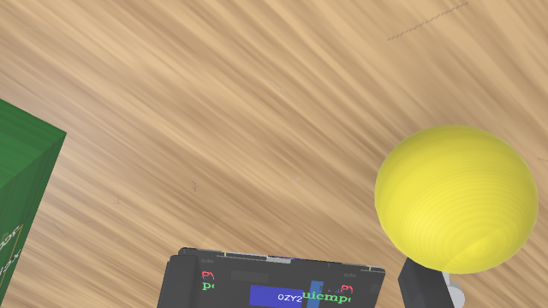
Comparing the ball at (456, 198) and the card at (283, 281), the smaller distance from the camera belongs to the ball.
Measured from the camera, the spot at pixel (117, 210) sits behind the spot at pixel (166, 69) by 29 mm.
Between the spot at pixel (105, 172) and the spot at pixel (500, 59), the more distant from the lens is the spot at pixel (105, 172).
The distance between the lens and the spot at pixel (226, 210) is 145 mm.
